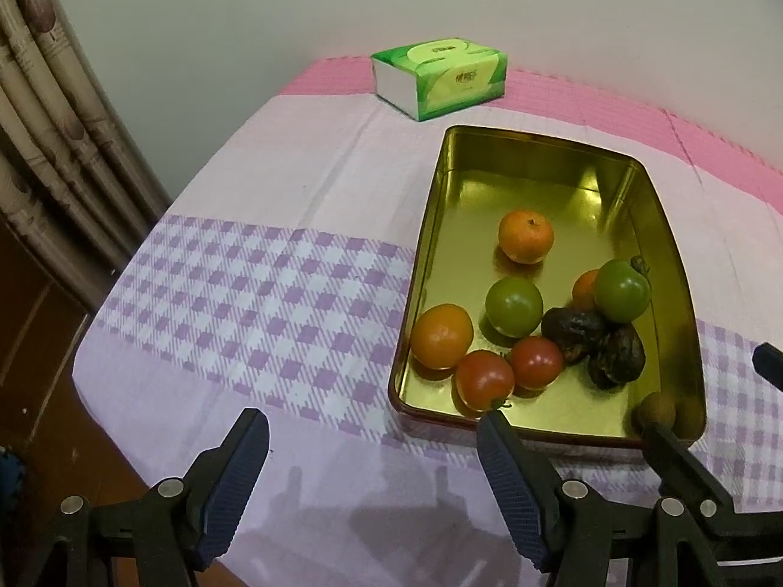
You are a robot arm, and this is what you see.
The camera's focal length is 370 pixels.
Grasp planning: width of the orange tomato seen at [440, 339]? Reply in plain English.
For the orange tomato seen at [440, 339], the width is 3.9 centimeters.

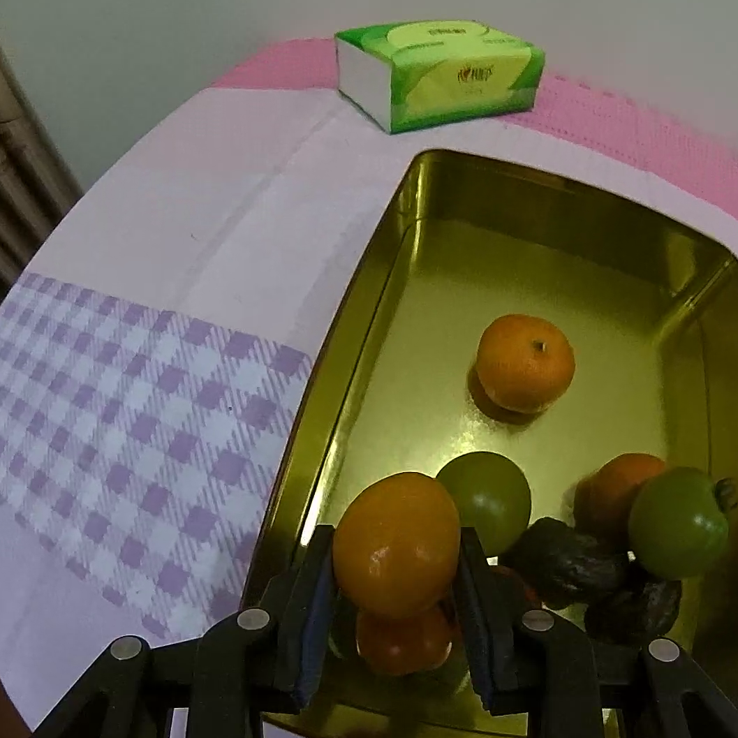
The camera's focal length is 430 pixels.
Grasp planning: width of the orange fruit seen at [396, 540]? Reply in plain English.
For the orange fruit seen at [396, 540], the width is 3.1 centimeters.

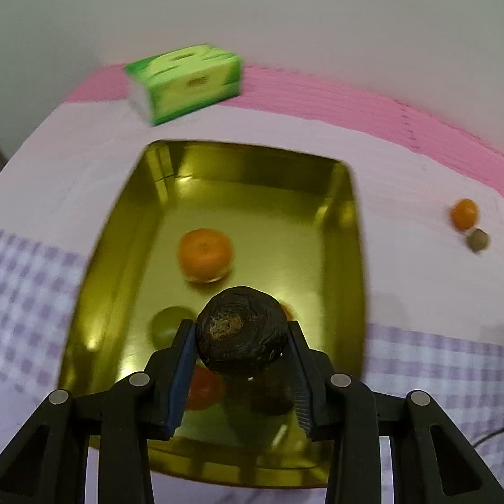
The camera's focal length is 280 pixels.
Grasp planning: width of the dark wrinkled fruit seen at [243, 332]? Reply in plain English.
For the dark wrinkled fruit seen at [243, 332], the width is 3.7 centimeters.

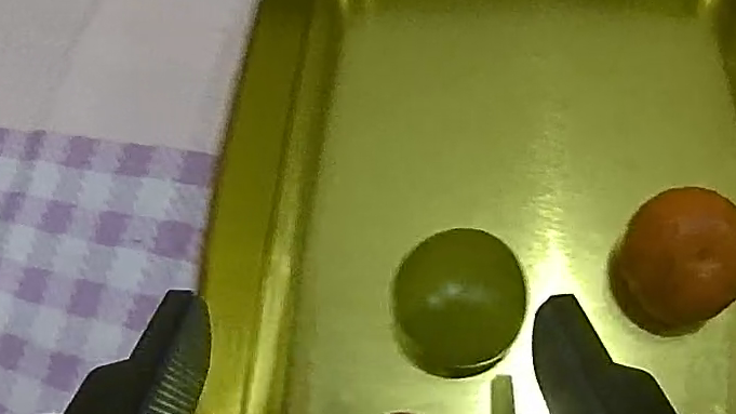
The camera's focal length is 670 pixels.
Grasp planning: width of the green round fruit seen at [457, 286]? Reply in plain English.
For the green round fruit seen at [457, 286], the width is 3.4 centimeters.

